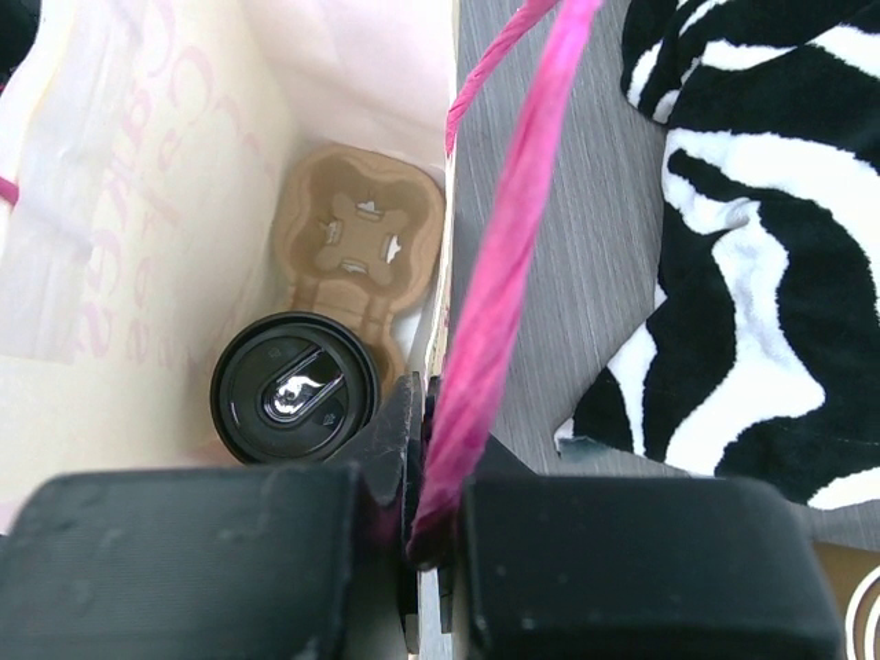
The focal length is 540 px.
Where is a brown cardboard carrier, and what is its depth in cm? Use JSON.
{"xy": [360, 227], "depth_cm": 36.5}
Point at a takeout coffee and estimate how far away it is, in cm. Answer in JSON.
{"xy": [294, 388], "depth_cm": 27.4}
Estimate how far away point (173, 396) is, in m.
0.27
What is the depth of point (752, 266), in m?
0.31
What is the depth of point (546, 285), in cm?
40.2
